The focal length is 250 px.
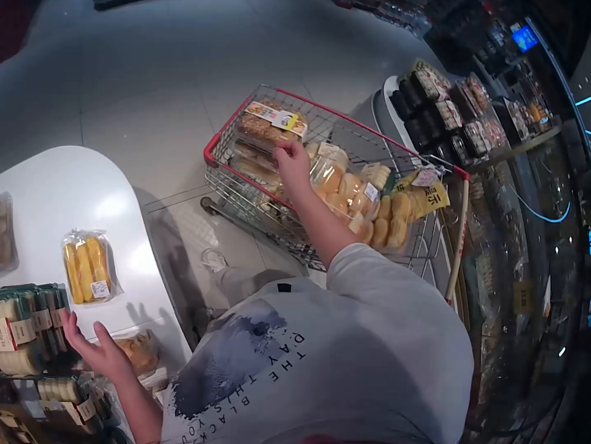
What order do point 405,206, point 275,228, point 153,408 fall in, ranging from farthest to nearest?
point 275,228 → point 405,206 → point 153,408

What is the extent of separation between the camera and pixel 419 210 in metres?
0.75

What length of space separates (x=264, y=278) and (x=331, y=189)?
0.30 metres

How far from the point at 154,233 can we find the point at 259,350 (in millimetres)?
1075

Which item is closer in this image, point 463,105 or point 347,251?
point 347,251

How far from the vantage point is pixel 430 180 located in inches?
30.33

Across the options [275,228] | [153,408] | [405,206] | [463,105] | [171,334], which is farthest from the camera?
[463,105]

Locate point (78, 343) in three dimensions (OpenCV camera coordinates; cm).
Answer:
(-28.5, 17.0, 21.9)

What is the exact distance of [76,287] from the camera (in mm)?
442

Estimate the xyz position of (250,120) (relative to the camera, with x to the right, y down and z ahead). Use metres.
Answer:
(-0.127, -0.308, 0.714)

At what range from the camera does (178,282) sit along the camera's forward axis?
3.798 feet

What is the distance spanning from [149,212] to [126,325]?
29.37 inches

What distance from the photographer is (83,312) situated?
463 millimetres

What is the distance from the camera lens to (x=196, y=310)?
3.893 feet

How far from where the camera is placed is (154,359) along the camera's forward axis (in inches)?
18.74

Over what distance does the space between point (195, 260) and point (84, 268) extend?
2.543 feet

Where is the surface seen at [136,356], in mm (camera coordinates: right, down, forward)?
(-343, 308, 424)

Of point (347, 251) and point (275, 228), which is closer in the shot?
point (347, 251)

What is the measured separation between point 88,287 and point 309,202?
0.56 metres

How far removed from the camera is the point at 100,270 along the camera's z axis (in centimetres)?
47.8

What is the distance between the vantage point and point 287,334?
0.25m

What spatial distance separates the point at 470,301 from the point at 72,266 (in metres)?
1.58

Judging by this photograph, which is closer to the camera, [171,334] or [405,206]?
[171,334]
